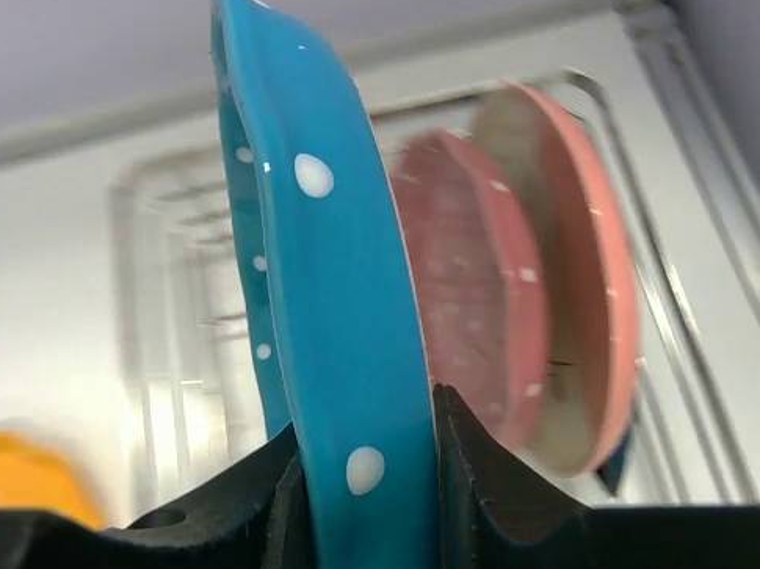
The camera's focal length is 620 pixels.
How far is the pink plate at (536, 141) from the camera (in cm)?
28.0
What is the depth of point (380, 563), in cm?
10.5
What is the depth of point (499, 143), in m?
0.306
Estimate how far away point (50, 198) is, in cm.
50.1
